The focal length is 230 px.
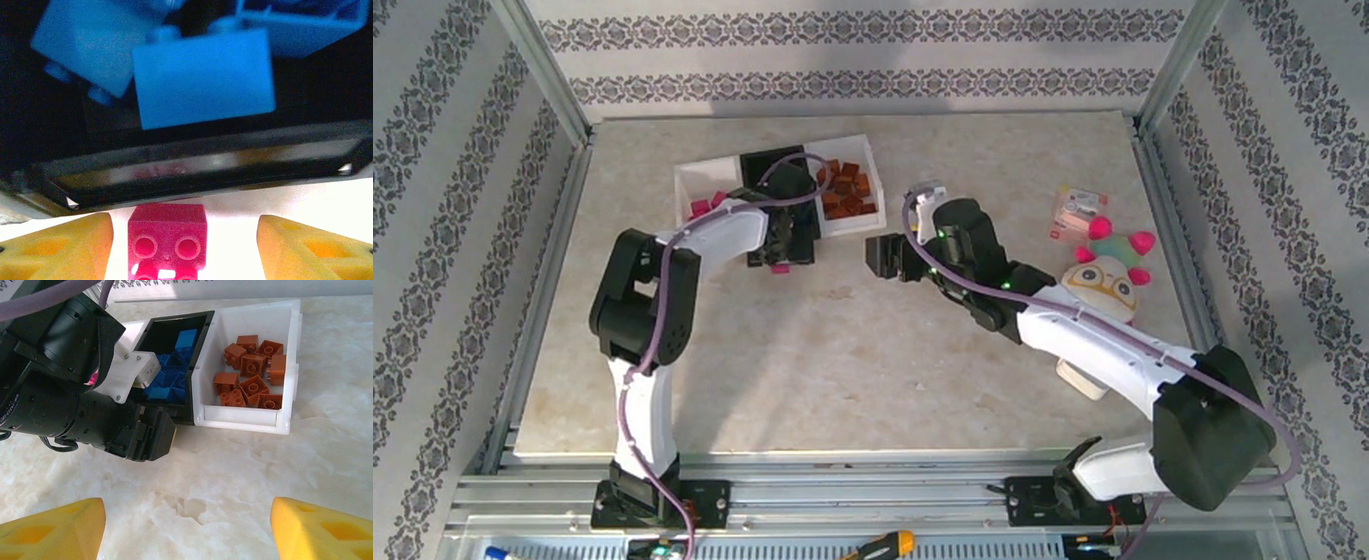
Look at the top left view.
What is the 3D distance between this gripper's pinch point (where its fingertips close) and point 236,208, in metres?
0.028

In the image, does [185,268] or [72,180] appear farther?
[185,268]

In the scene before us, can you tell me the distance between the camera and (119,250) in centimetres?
11.1

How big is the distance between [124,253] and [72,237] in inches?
1.87

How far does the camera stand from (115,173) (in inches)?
2.42

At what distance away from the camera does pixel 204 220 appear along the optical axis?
3.58 inches

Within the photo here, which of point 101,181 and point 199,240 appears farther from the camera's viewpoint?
point 199,240

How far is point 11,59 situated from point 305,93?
0.105m

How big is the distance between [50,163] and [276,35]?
0.237 feet

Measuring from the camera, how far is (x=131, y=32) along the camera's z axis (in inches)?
2.47

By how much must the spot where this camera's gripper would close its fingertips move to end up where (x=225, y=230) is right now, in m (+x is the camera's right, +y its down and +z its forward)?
(0.019, 0.008, 0.015)

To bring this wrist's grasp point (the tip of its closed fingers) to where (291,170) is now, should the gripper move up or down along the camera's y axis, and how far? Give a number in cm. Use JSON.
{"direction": "up", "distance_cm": 2.5}

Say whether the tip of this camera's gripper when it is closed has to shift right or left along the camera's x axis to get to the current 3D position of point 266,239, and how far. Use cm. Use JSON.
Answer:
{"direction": "right", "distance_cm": 3.0}

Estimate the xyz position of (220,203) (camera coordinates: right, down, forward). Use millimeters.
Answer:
(18, 29, 108)

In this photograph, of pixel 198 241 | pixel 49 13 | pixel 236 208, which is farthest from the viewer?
pixel 236 208

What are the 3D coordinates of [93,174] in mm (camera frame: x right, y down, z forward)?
(-24, 9, 61)

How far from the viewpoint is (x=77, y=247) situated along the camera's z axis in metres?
0.065

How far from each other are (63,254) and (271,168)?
0.208ft

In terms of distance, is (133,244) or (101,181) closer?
(101,181)

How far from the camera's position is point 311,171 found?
72 millimetres

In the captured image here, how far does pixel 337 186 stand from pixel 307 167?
5.0 cm

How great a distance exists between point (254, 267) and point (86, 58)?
0.115 meters

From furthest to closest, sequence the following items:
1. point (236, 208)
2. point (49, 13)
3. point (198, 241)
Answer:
point (236, 208) > point (198, 241) > point (49, 13)

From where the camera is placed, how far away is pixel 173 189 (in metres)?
0.074

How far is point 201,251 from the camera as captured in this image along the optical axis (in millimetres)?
87

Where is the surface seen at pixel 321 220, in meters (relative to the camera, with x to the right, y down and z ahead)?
(0.066, 0.037, 0.108)

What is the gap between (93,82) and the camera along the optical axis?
2.78 inches
